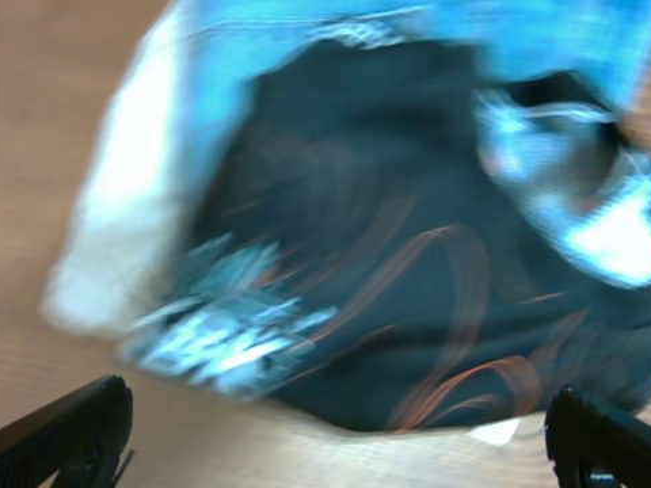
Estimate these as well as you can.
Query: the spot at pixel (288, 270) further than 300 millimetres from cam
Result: no
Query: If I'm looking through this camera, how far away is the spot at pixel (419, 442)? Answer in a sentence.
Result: From where the picture was taken, the spot at pixel (419, 442) is about 268 millimetres away.
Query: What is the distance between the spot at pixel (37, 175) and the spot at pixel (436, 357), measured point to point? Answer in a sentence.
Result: A straight line from the spot at pixel (37, 175) to the spot at pixel (436, 357) would be 263 millimetres long.
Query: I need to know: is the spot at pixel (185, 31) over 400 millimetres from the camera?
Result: no
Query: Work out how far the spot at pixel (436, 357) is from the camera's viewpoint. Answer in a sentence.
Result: From the lens, the spot at pixel (436, 357) is about 173 millimetres away.
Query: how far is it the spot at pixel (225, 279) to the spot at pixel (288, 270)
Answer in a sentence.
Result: The 3D distance between the spot at pixel (225, 279) and the spot at pixel (288, 270) comes to 24 millimetres.
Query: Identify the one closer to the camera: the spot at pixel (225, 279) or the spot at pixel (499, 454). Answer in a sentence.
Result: Of the spot at pixel (225, 279) and the spot at pixel (499, 454), the one in front from the camera's view is the spot at pixel (225, 279).
